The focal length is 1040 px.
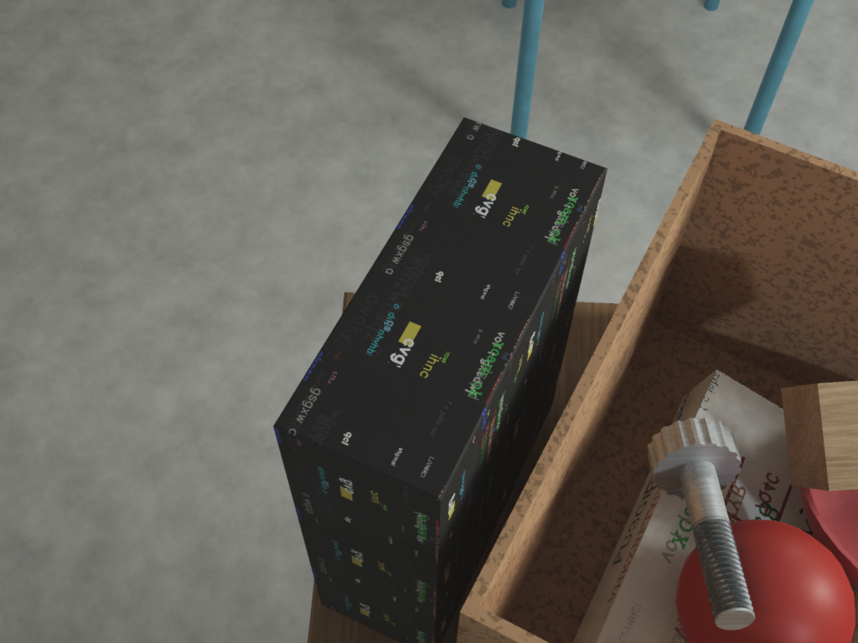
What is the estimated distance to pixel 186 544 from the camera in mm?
1403

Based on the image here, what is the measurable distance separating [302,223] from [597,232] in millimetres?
478

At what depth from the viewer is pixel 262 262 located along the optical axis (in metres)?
1.649

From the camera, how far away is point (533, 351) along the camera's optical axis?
42.2cm

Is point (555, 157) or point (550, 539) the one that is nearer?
point (555, 157)

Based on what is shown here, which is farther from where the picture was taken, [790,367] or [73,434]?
[73,434]

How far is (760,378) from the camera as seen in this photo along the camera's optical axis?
1.975 ft

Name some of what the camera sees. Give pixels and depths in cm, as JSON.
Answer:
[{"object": "box", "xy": [439, 381], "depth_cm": 36.8}]

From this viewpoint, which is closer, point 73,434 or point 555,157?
point 555,157

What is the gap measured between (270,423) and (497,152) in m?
1.127

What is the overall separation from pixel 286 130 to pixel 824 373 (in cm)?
134.9

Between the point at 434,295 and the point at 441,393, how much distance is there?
0.134 ft

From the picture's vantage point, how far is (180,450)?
1477 millimetres

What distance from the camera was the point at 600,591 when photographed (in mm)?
504

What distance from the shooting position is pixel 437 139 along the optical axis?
1787 millimetres

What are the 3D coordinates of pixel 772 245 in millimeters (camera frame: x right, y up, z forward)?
(172, 38, 523)

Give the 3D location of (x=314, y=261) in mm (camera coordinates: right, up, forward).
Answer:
(-181, 95, 1650)

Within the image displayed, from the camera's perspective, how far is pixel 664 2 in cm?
197.3
